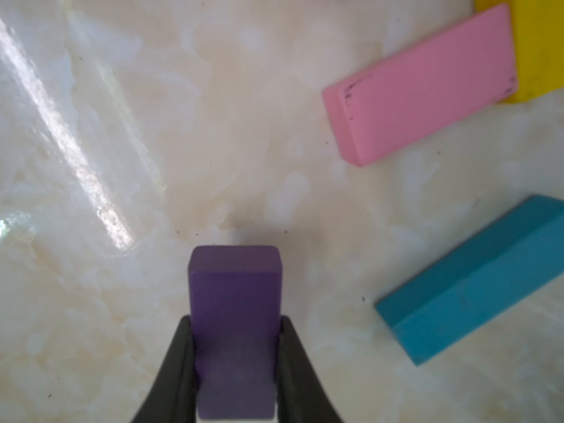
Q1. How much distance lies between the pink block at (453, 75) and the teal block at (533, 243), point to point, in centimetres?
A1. The distance is about 8.2cm.

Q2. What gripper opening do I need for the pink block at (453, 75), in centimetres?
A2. I'd estimate 3.1cm.

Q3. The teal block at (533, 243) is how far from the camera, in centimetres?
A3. Estimated at 11.0cm.

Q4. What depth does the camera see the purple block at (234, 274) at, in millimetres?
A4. It's 76mm away.

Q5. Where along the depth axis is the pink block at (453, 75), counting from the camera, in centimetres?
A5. About 8.8cm.

